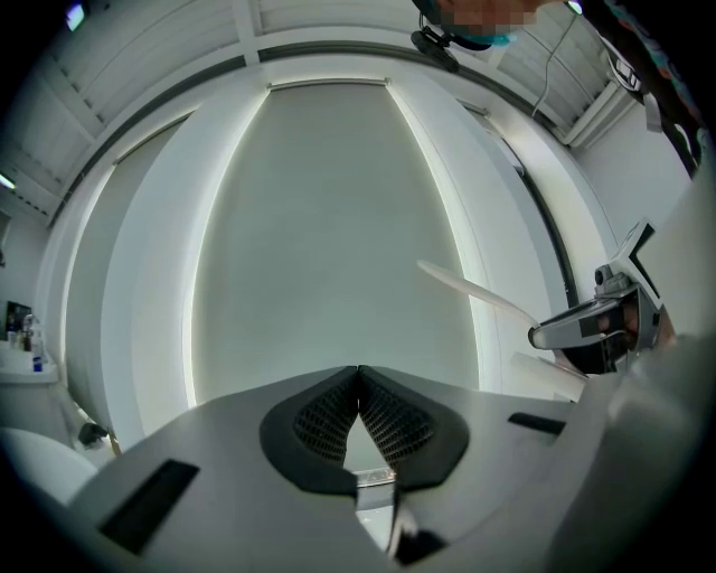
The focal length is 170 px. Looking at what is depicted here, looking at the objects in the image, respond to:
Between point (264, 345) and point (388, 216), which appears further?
point (388, 216)

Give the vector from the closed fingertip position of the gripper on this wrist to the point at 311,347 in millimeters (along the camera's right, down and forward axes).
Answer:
(-115, 92, 264)

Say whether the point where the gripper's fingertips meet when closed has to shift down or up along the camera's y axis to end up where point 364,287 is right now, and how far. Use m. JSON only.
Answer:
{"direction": "up", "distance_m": 0.049}

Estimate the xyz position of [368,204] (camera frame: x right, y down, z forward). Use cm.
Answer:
(3.3, -23.9, 46.8)

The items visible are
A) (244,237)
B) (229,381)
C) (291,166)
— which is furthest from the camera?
(291,166)

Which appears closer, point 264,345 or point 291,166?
point 264,345

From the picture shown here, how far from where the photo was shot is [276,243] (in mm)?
423

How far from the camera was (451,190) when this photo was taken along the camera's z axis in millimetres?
476

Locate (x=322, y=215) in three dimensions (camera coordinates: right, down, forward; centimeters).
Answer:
(-9.8, -19.7, 45.0)

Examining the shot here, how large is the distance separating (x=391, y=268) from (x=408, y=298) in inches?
3.54

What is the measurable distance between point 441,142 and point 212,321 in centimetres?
94.4

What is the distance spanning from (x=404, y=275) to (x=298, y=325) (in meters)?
0.292

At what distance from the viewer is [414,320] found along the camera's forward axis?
404 millimetres

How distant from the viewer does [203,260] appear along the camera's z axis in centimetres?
40.0

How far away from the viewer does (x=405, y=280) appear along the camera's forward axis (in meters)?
0.425

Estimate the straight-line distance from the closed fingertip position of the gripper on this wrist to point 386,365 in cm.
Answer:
30.6

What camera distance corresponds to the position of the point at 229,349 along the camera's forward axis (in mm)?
357

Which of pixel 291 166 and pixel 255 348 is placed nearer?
pixel 255 348

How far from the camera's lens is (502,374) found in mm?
324

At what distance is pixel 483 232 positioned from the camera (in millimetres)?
393

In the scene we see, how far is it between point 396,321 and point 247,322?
37.1 centimetres

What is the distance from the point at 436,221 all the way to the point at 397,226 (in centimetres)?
13.5

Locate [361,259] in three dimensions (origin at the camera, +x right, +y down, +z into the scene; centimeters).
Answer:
(1.1, -6.8, 42.9)

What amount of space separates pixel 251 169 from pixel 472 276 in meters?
0.814

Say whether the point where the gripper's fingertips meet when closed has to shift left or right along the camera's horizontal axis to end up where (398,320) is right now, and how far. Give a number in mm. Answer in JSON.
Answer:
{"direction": "right", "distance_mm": 93}

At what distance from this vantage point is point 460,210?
455 mm

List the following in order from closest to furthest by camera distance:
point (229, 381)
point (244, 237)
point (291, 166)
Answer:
1. point (229, 381)
2. point (244, 237)
3. point (291, 166)
